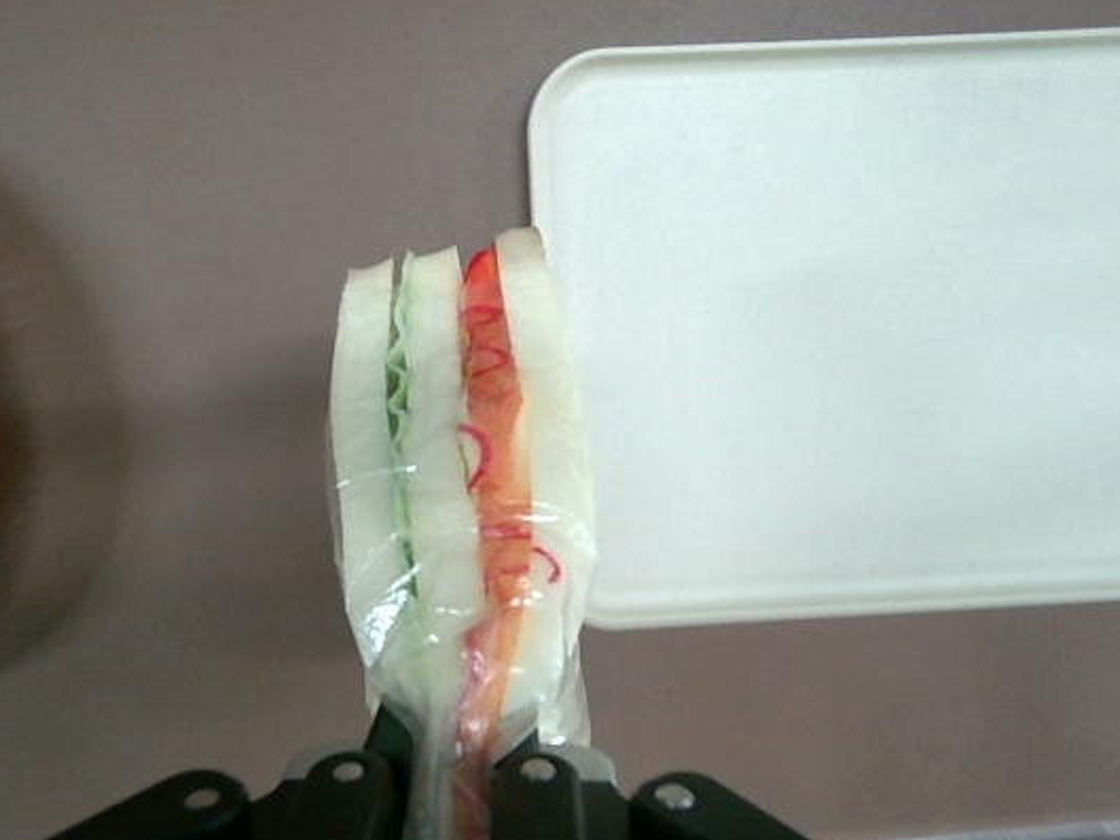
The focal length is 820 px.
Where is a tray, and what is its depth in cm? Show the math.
Pixel: (877, 282)
Opposite edges: (862, 41), (885, 609)
Size in the image = √((885 - 862)² + (609 - 41)²) = 568 px
Actual size ≈ 26.8 cm
Depth = focal length · actual size / size in the image = 820 · 26.8 / 568 = 38.7 cm
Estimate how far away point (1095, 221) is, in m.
0.372
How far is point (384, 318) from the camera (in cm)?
15.8
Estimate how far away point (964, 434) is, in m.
0.395
